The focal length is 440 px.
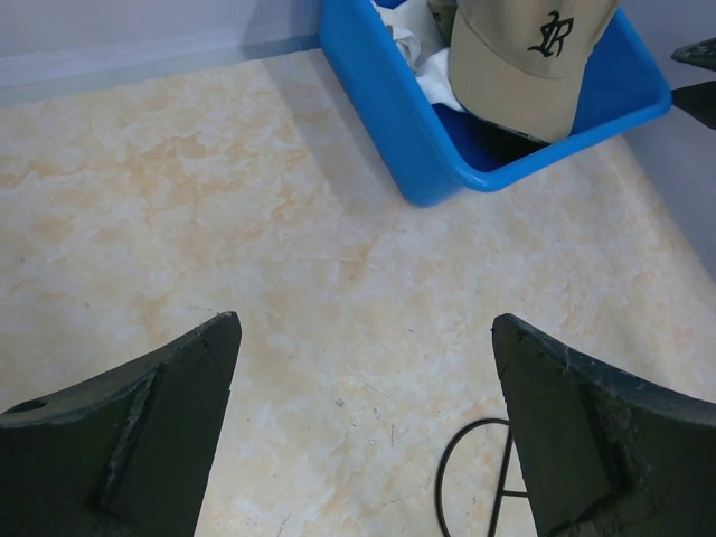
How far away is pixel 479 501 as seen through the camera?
1.394 feet

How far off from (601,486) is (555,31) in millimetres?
491

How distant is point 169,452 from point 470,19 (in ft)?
1.624

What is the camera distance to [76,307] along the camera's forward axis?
1.130 feet

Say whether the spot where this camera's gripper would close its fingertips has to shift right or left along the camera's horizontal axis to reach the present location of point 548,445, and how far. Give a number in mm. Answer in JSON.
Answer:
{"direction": "right", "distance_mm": 43}

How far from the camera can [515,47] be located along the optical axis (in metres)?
0.456

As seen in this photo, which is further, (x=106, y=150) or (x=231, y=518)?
(x=106, y=150)

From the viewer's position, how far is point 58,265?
348mm

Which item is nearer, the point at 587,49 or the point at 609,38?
the point at 587,49

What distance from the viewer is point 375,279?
1.487 feet

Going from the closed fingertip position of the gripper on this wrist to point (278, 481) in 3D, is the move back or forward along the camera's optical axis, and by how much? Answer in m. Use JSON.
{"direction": "forward", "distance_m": 0.214}

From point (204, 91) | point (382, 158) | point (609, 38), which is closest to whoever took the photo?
point (204, 91)

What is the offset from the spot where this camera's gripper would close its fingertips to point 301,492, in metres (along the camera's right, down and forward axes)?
(-0.054, 0.170, 0.218)

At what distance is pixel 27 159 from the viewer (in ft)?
1.187

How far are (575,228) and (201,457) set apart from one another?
1.935 feet

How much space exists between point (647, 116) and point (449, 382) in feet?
1.284

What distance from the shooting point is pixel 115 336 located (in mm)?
349

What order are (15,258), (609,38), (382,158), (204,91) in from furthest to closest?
1. (609,38)
2. (382,158)
3. (204,91)
4. (15,258)

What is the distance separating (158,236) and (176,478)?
323 mm

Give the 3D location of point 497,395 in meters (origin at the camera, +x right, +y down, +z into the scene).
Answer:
(0.144, 0.136, 0.469)

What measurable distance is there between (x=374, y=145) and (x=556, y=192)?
27.3cm

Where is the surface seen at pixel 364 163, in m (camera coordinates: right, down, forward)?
(0.001, -0.118, 0.490)

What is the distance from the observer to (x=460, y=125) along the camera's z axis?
0.561 metres

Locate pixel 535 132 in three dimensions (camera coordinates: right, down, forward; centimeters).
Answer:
(19.5, -15.5, 49.3)

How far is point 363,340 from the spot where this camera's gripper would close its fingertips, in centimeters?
28.4

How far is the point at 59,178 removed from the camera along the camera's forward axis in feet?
1.204

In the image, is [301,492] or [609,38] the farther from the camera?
[609,38]
